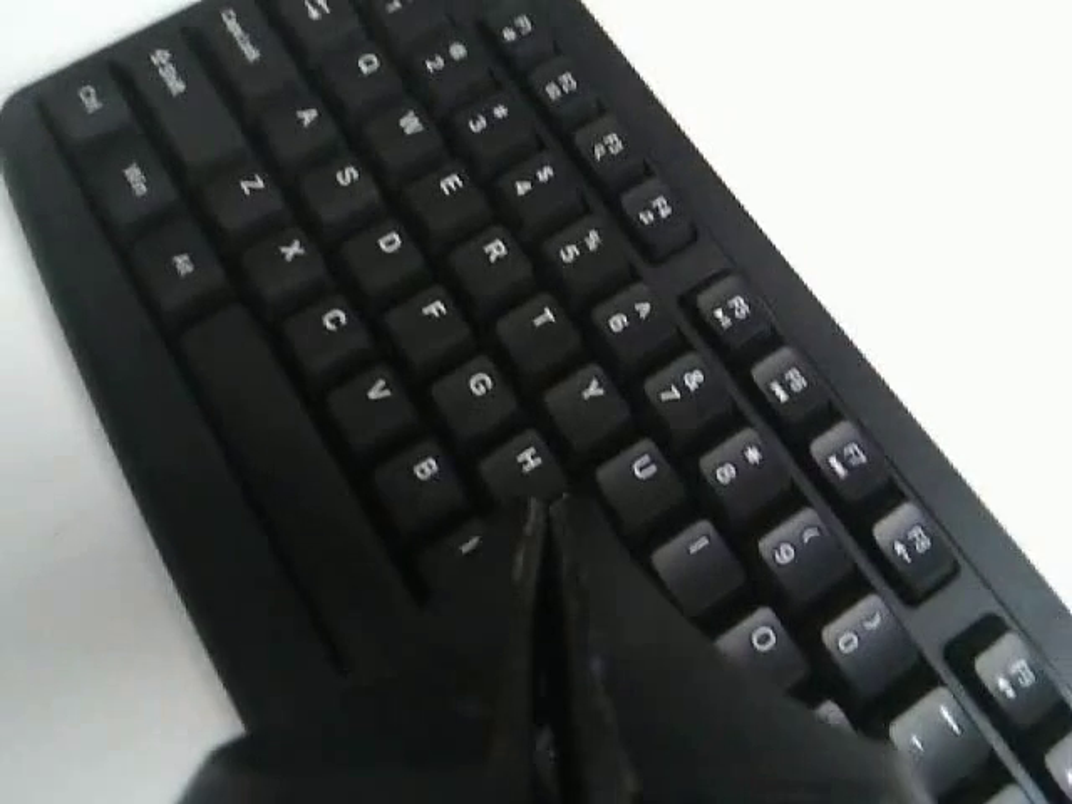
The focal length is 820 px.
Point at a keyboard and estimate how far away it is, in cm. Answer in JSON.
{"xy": [396, 268], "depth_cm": 17.9}
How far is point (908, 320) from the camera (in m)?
0.201
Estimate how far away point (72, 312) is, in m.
0.182
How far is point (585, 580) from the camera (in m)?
0.089
